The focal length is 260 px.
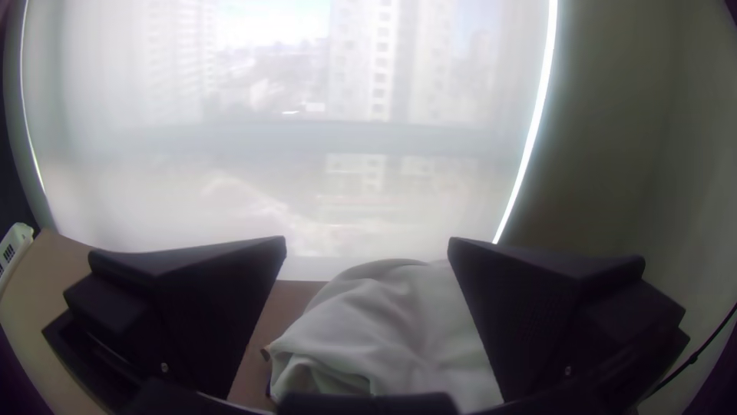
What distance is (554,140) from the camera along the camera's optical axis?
0.494m

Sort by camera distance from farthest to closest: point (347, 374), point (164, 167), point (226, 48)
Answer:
point (164, 167) > point (226, 48) > point (347, 374)

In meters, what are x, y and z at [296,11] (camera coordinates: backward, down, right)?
(-0.402, -0.302, -0.133)

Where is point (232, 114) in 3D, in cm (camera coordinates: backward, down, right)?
(-48.3, -12.8, -28.1)

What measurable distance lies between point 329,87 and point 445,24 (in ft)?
0.848

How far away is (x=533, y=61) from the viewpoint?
471 millimetres

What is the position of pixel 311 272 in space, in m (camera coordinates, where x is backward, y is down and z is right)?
(-0.684, 0.265, -0.160)

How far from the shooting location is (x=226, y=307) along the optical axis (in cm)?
6.1

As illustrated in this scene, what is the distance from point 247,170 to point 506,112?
594mm

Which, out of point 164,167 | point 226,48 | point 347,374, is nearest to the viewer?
point 347,374

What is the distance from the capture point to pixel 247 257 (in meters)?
0.074

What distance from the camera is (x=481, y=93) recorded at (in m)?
0.504

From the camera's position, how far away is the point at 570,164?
0.460 m

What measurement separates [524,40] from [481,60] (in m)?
0.126

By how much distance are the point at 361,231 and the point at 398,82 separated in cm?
36.1

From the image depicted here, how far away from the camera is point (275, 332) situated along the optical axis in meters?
0.331

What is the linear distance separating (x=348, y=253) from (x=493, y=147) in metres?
0.446

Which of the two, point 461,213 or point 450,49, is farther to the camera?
point 461,213

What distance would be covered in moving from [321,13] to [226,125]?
0.298 m

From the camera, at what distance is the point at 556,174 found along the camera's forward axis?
49.9 centimetres

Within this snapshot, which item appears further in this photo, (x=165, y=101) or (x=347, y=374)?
(x=165, y=101)

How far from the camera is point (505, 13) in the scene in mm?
420

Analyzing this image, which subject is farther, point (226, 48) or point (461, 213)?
point (461, 213)
